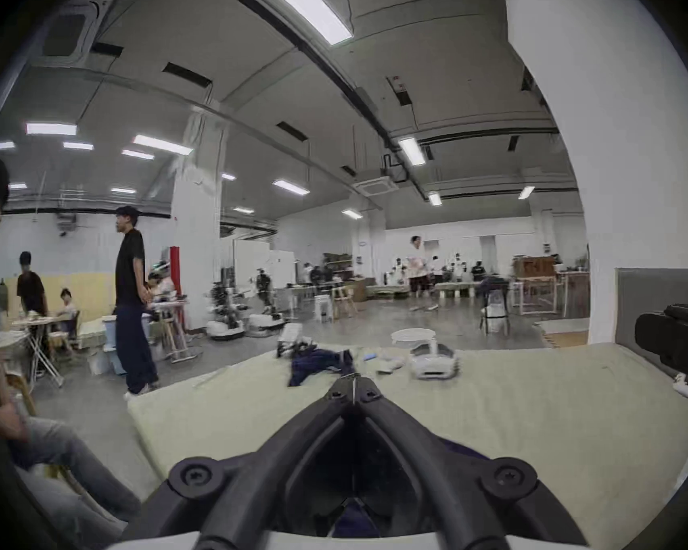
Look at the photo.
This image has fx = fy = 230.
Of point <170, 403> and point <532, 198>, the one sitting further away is point <532, 198>.
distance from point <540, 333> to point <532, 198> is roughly 6.66 m
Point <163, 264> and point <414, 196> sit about 7.93 m from each other.
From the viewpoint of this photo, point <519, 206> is 6.27 m away.
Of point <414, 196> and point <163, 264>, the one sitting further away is point <414, 196>.
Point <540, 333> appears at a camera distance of 2.20 m.
